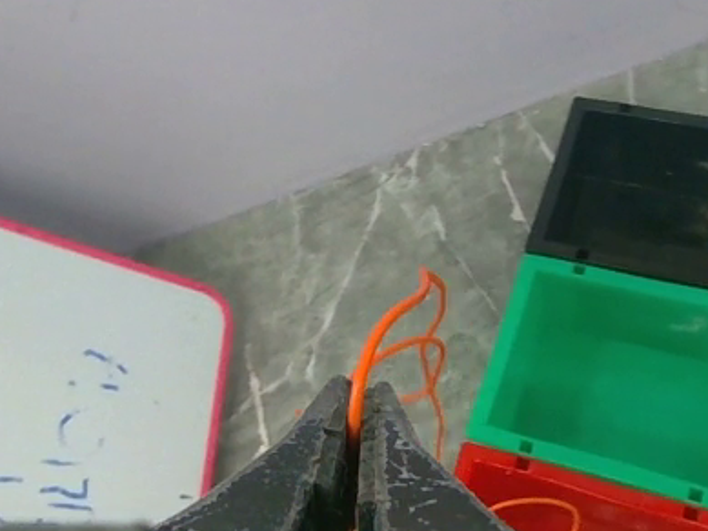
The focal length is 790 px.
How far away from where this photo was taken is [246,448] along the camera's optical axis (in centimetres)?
54.8

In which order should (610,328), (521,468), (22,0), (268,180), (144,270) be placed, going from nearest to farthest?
(521,468) < (22,0) < (610,328) < (144,270) < (268,180)

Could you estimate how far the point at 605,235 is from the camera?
52.9 cm

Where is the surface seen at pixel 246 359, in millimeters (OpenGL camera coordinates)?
(-78, -69, -580)

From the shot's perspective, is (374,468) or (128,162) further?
(128,162)

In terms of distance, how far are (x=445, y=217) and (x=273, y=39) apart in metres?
0.18

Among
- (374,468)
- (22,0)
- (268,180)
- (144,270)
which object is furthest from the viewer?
(268,180)

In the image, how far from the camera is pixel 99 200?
0.61 m

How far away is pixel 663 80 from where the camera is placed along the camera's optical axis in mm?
601

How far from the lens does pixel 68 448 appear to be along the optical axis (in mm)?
462

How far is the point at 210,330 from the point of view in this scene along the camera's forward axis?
544 mm

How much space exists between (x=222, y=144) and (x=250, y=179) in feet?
0.14

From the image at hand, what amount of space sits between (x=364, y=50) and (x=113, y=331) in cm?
25.2

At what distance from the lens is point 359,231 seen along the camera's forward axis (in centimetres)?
60.8

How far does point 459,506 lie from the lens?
84mm

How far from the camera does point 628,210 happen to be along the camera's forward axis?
1.752 ft

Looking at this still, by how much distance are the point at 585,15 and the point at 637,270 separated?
0.707 ft

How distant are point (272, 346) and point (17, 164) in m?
0.22

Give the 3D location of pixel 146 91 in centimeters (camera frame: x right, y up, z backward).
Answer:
(-13.8, 11.5, -53.6)

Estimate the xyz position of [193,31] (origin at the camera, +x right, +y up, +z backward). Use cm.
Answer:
(-10.0, 14.7, -50.5)

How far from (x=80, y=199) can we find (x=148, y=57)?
14.3 cm

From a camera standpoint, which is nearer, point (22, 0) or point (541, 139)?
point (22, 0)

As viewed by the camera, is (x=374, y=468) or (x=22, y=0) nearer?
(x=374, y=468)
